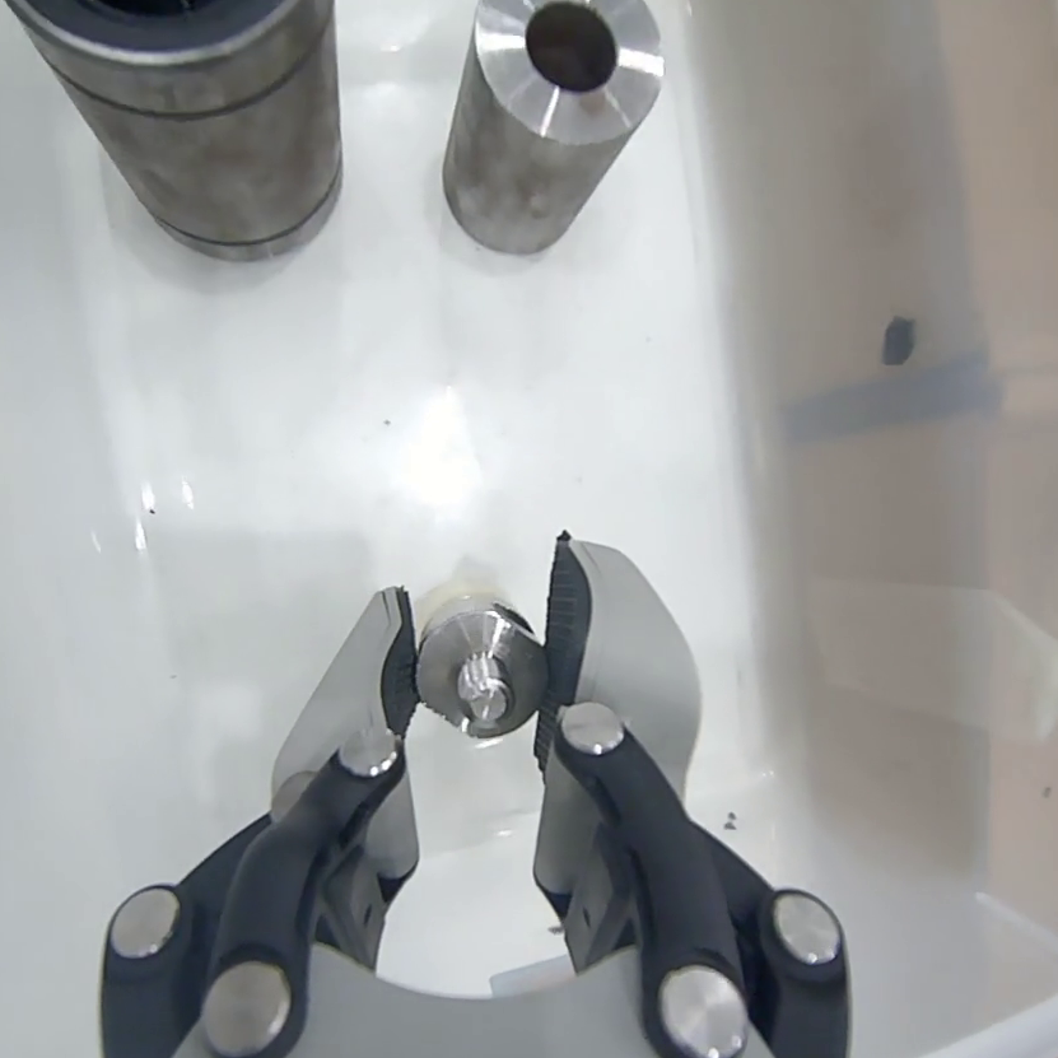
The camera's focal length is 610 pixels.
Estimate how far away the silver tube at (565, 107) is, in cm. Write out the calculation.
Real size ≈ 3.6 cm
Opposite edges: (460, 85), (639, 124)
Size in the image = √((639 - 460)² + (124 - 85)²) = 183 px
Depth = focal length × real size / size in the image = 610 × 3.6 / 183 = 12.0 cm
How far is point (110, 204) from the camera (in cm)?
14.2
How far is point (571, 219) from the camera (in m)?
0.154
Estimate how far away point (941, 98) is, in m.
0.105
